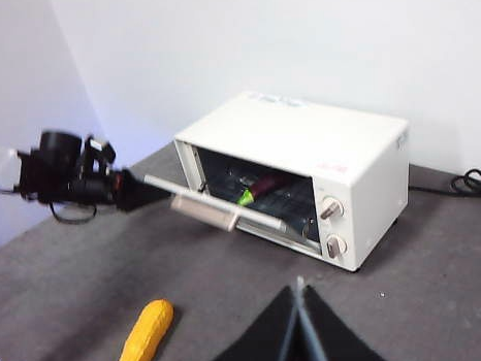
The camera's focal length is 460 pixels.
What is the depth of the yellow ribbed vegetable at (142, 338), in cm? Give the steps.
Actual size ~ 4.4 cm
Edges: (130, 332), (156, 346)
Size in pixels = sqrt((156 - 130)**2 + (346 - 332)**2) = 30 px
Depth = focal length * actual size / size in pixels = 460 * 4.4 / 30 = 67.5 cm
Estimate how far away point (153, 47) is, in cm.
125.6
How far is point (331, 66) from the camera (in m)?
0.98
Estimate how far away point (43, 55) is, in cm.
146.2
